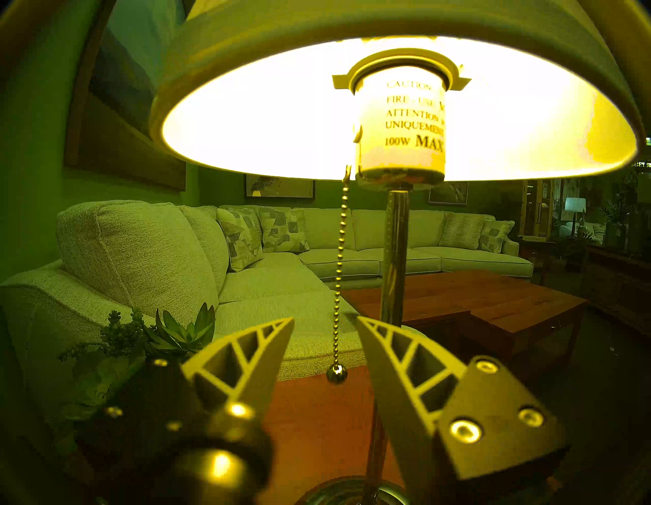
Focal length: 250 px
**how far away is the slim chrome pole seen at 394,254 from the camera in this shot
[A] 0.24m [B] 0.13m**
[B] 0.13m

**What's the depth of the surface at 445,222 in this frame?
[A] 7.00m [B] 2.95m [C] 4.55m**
[B] 2.95m

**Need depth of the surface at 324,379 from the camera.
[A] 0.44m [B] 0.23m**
[A] 0.44m

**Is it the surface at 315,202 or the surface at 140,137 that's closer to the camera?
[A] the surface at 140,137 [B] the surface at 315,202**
[A] the surface at 140,137

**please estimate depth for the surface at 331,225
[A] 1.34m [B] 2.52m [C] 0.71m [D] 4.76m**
[B] 2.52m

